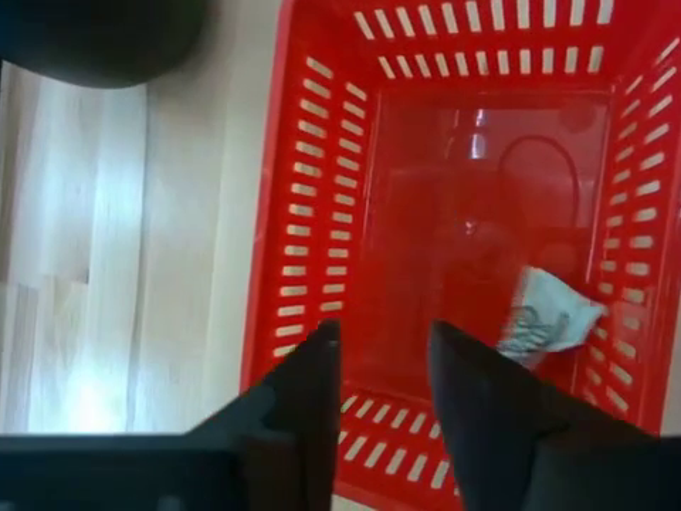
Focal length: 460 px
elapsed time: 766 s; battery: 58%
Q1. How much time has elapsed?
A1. 766 s

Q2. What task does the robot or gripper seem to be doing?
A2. It seems to be picking up or dropping off a small item in a container.

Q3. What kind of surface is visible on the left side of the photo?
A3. A light wood-look surface

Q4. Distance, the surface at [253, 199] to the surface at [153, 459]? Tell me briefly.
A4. Approximately 18.6 cm.

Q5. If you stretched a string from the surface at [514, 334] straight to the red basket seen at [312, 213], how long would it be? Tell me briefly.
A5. About 8.1 cm.

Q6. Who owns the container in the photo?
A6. Can't tell from the photo

